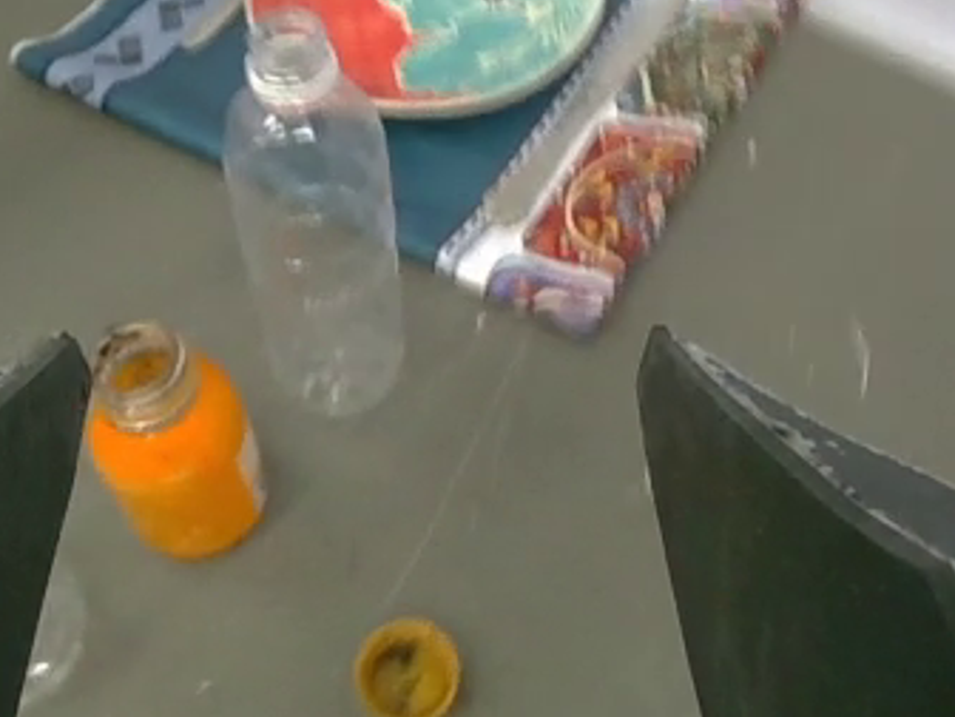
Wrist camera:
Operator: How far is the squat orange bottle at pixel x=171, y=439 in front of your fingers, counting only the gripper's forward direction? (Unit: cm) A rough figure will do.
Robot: I'd say 13 cm.
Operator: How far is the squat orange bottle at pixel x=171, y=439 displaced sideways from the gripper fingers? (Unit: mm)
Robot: From here, 78 mm to the left.
